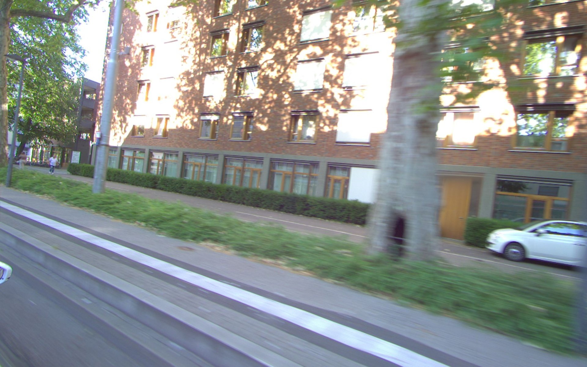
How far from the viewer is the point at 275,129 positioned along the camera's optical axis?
19.5 m

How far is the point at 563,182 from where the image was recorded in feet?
40.0

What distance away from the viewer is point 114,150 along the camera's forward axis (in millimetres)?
29400

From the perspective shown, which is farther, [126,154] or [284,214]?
[126,154]

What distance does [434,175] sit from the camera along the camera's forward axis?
14.1ft

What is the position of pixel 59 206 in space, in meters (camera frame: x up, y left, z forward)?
(-0.38, 6.25, 8.01)

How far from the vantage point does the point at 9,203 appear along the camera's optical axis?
7368 mm

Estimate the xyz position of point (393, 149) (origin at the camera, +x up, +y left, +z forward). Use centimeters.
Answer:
(61, -146, 448)

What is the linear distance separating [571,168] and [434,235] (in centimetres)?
1207

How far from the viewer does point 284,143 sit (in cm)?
1907

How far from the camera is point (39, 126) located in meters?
40.8

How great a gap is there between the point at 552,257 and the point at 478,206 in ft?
15.1

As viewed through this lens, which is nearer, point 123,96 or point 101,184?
point 101,184

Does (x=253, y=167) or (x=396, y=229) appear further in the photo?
(x=253, y=167)

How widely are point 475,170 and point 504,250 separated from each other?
4939mm

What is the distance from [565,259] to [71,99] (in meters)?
54.0

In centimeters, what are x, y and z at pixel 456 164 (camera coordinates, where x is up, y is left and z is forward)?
(120, -755, 1409)

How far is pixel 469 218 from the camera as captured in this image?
1377 centimetres

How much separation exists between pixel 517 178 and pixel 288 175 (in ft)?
39.2

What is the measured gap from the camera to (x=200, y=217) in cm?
686

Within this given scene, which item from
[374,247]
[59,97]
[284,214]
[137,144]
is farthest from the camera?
[59,97]

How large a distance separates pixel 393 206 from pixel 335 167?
13089 mm

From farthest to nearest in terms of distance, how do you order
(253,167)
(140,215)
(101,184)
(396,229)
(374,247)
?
(253,167), (101,184), (140,215), (396,229), (374,247)
